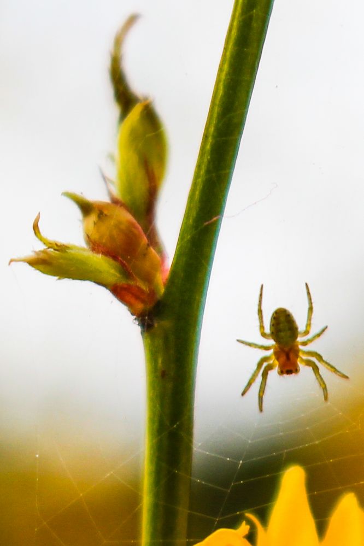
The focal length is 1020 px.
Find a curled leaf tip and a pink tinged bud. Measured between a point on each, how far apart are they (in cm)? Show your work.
Curled leaf tip: pixel (118, 71), depth ≈ 8.5 cm
Pink tinged bud: pixel (91, 271), depth ≈ 8.4 cm
Difference in the image plane ≈ 1.7 cm
Depth difference = 8.5 - 8.4 = 0.1 cm
Straight-line distance = √(difference in the image plane² + depth difference²) = √(1.7² + 0.1²) = 1.7 cm
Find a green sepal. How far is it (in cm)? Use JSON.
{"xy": [140, 162], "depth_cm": 8.7}
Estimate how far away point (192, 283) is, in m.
0.08
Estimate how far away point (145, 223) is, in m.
0.09
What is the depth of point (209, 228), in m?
0.08
